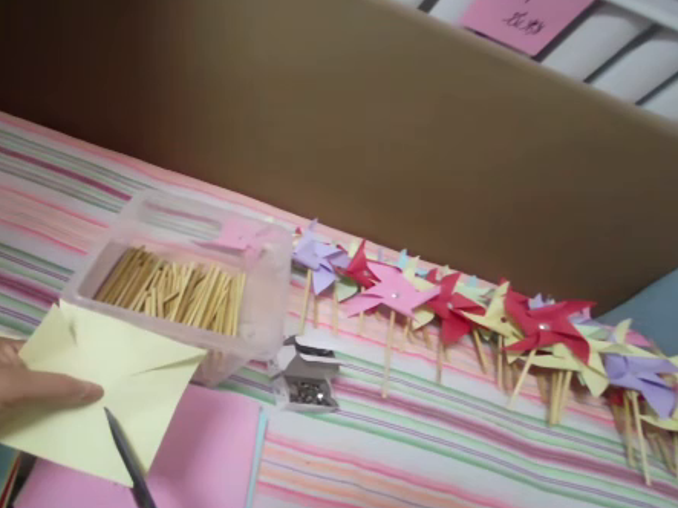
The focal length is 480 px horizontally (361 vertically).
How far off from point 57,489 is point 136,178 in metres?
0.49

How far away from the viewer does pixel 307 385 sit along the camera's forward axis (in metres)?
0.48

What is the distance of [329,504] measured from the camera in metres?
0.39

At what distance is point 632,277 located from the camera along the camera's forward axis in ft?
3.15

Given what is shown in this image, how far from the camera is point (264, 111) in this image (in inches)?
28.75

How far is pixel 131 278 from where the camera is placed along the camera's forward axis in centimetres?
42.9

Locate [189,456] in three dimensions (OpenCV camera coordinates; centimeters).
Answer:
(-11.1, 19.9, 34.2)

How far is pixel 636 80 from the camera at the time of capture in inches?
34.27

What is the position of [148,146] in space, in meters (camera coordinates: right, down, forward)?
(-0.321, -0.242, 0.759)

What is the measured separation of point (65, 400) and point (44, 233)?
30.9cm

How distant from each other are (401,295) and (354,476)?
272 millimetres

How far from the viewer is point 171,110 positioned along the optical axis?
0.72 meters

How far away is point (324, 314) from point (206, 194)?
27.7 cm

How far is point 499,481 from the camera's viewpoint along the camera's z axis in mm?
513

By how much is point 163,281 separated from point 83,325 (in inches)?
8.37

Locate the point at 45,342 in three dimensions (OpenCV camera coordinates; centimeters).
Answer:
(-16.1, 6.6, 23.7)

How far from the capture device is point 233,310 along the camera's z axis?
0.46 m
